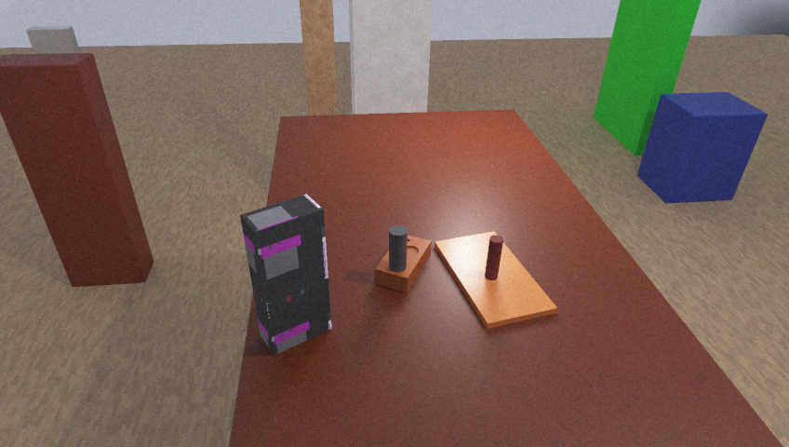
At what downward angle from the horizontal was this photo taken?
33 degrees.
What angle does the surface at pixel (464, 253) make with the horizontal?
0 degrees.
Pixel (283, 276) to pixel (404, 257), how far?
200 mm.
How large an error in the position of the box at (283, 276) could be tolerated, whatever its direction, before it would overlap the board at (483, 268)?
198 mm.
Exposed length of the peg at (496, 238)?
68 mm.
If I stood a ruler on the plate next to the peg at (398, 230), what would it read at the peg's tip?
64 mm.
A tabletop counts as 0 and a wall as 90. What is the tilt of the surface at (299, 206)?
0 degrees.
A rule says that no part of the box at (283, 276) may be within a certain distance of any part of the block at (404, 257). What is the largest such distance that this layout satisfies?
99 mm.
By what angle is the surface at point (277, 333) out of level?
90 degrees.
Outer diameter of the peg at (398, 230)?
26 mm.
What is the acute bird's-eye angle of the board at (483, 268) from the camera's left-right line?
73 degrees.
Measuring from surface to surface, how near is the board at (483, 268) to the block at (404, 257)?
14 mm.
